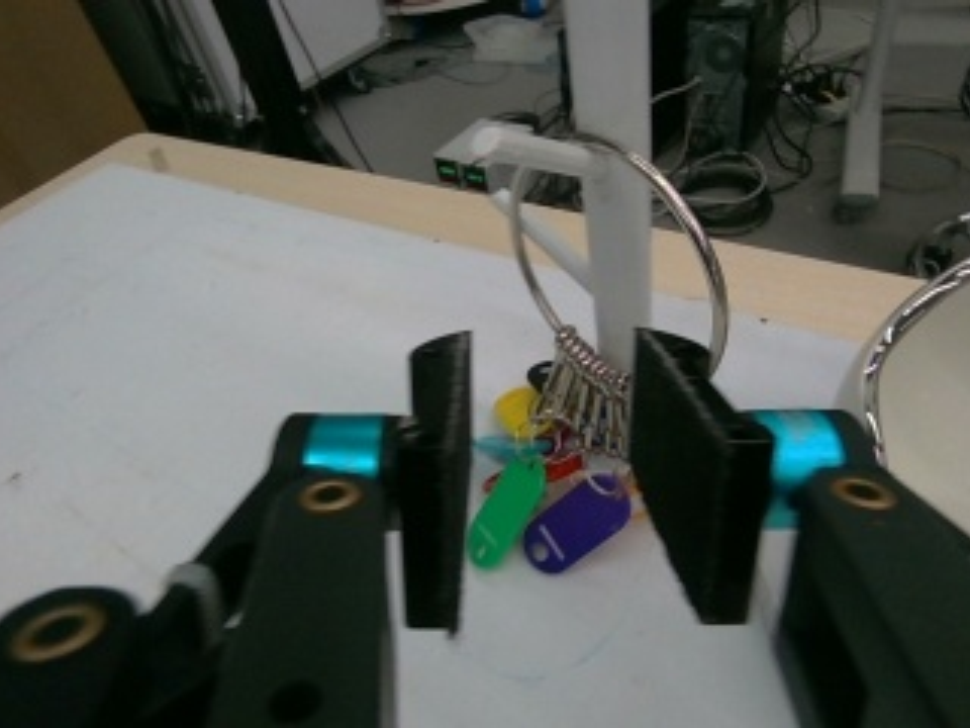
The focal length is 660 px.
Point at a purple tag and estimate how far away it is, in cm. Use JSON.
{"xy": [589, 514], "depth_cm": 23.9}
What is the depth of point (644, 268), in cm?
20.7
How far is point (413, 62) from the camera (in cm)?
239.8
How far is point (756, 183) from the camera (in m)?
1.551
